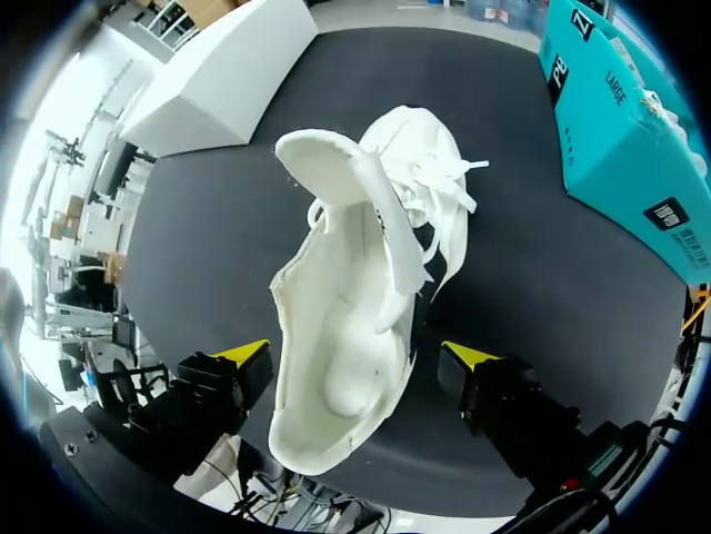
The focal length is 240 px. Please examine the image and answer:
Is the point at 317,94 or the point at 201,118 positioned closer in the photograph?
the point at 201,118

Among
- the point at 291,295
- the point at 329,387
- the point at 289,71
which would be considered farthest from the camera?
the point at 289,71

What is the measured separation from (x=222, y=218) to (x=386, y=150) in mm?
236

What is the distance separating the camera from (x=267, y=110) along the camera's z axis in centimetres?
28.8

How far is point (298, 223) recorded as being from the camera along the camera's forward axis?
0.792 feet

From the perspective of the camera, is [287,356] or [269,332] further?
[269,332]

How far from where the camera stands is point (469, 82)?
0.21 m

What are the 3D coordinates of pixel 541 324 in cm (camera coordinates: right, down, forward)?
(17.2, 5.8, 16.2)

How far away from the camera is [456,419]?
0.563 feet

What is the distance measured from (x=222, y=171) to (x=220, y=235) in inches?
4.05

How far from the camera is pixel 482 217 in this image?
0.19 m

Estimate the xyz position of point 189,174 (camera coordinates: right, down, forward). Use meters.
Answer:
(-0.302, -0.159, 0.326)

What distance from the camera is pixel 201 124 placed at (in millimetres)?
229

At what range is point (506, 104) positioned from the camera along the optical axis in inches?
7.57

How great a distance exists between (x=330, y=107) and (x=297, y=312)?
259 millimetres

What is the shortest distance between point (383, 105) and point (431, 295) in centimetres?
22.0

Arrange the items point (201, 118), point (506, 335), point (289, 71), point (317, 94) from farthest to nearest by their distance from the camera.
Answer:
point (289, 71) > point (317, 94) > point (201, 118) > point (506, 335)

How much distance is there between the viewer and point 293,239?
240mm

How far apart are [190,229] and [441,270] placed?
35.3 cm

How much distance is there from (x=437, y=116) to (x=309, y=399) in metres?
0.29

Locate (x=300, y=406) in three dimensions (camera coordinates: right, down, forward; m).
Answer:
(-0.036, 0.093, 0.128)

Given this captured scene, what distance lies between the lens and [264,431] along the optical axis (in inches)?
8.81

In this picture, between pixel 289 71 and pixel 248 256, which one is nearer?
pixel 248 256
